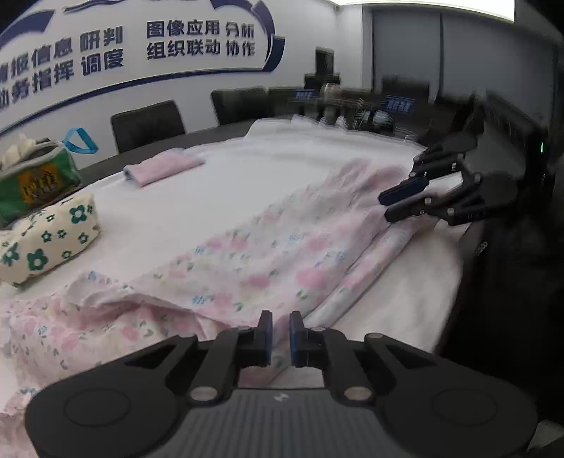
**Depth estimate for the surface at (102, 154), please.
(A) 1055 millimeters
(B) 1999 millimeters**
B

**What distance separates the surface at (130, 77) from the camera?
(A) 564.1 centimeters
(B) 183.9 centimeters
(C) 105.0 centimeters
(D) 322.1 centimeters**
B

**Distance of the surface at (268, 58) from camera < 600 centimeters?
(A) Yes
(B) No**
A

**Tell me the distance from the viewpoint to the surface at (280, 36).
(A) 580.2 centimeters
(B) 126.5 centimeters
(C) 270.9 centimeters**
C

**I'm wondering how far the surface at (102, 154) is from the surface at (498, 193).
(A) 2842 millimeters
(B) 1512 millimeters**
A

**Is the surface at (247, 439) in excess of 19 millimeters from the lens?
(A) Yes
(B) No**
A

